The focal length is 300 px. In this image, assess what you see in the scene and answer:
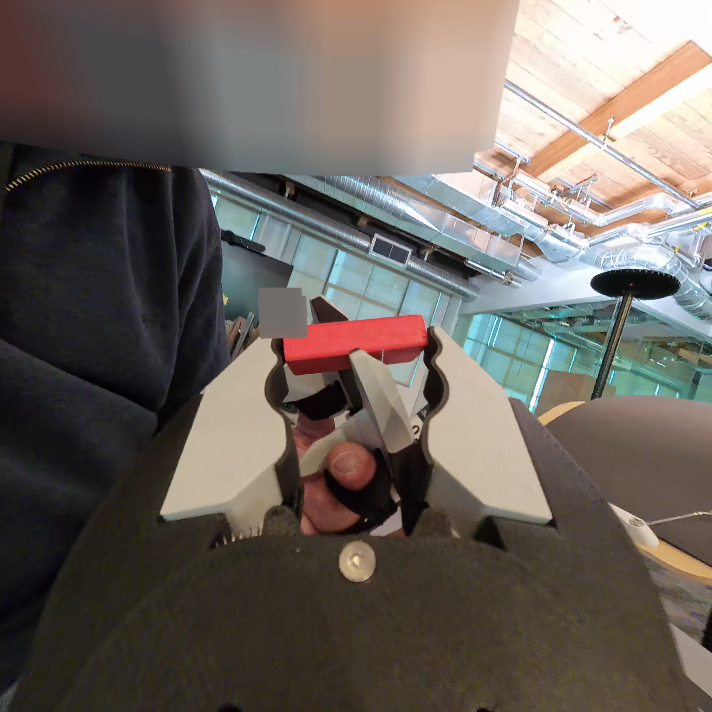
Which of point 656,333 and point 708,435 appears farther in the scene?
point 656,333

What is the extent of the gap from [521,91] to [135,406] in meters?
2.812

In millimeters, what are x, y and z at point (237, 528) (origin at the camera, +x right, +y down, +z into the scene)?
(-25, 37, 64)

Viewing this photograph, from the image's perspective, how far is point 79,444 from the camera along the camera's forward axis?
0.730 ft

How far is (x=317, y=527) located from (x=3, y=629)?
230 millimetres

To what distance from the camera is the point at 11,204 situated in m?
0.182

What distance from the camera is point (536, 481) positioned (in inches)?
2.62

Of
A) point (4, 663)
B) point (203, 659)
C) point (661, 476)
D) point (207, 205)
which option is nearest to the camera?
point (203, 659)

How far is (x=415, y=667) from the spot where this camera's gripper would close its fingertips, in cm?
12.7

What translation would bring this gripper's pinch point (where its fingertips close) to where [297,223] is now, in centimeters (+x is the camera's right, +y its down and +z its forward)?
(-91.3, -207.0, 454.5)

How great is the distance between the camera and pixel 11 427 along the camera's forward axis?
0.615ft

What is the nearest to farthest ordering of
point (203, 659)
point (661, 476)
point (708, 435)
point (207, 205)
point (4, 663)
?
point (203, 659) → point (4, 663) → point (207, 205) → point (661, 476) → point (708, 435)

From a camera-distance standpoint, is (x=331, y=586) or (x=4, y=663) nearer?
(x=331, y=586)

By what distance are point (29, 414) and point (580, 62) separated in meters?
3.395

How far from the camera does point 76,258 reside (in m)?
0.214

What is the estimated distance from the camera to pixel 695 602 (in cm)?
229.6

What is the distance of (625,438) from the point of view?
0.482 meters

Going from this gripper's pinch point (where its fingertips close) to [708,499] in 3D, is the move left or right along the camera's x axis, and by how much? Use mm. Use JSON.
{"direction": "right", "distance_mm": 413}

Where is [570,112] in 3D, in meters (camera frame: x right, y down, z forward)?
(1.785, -2.025, 2.481)

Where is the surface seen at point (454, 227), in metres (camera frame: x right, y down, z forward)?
(1.227, -1.600, 3.708)

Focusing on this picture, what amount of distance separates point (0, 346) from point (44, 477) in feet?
0.304

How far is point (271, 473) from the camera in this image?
68 mm

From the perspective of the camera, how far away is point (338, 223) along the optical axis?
4756mm

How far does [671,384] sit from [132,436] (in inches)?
262.07

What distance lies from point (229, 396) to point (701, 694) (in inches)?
26.39

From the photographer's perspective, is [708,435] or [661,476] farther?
[708,435]

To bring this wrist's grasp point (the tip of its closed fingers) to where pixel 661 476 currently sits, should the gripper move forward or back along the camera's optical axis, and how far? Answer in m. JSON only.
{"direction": "forward", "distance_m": 0.245}
